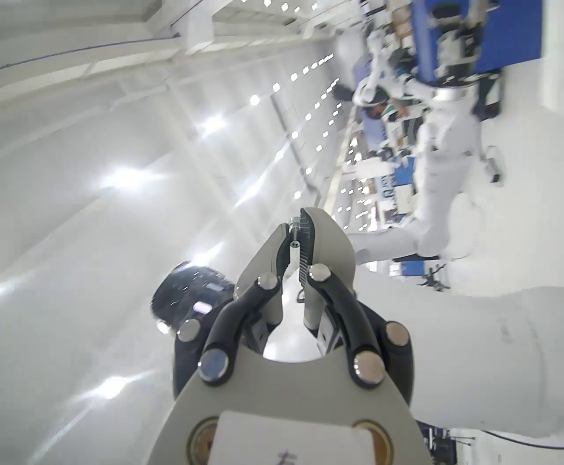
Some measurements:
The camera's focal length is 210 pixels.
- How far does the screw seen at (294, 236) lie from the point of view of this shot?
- 0.12 m
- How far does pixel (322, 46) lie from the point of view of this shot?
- 6.68 m
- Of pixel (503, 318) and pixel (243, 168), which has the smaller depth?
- pixel (503, 318)
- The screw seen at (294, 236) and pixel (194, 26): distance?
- 3.85 m
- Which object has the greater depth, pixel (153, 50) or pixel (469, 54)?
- pixel (153, 50)
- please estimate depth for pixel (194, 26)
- 2.60 m
